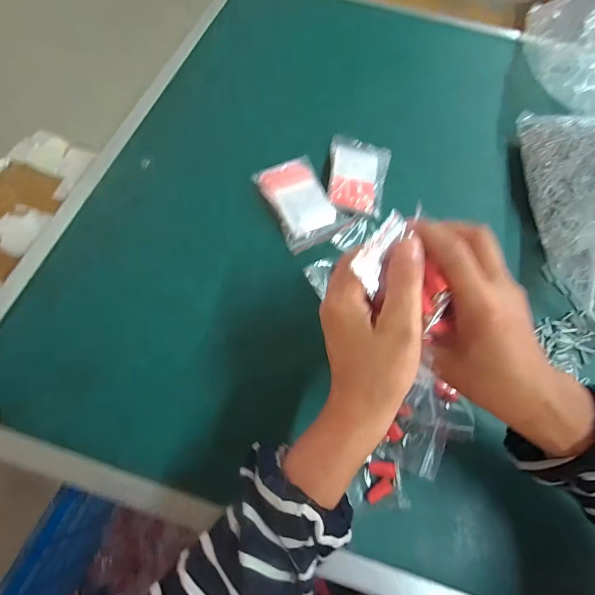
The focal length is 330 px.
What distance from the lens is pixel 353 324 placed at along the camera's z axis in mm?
202

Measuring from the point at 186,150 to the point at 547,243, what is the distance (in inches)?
17.93

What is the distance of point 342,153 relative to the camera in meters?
0.416

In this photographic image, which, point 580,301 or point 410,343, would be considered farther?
point 580,301

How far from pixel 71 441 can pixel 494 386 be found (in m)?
0.347

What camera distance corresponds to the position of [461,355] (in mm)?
211

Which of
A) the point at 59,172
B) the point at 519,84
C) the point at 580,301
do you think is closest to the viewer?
the point at 580,301

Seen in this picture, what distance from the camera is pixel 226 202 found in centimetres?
39.9

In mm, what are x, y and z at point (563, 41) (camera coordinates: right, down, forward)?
(361, -347, 452)

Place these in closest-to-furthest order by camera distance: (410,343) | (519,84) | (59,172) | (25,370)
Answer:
1. (410,343)
2. (25,370)
3. (519,84)
4. (59,172)

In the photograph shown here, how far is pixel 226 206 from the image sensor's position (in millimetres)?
397

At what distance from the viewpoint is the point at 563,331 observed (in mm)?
353

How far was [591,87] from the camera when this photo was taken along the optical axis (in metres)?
0.429

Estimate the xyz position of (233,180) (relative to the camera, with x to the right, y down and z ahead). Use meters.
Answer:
(-0.080, -0.145, 0.414)

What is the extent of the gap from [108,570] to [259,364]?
898 millimetres

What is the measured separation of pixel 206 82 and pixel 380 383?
19.05 inches

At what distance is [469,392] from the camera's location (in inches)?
8.51

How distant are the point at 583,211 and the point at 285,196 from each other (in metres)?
0.340

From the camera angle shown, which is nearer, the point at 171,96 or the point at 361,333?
the point at 361,333

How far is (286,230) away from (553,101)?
421 mm

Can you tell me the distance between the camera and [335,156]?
416 mm

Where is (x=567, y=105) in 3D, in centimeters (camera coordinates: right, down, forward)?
(36.0, -25.6, 44.3)

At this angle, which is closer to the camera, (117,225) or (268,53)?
(117,225)
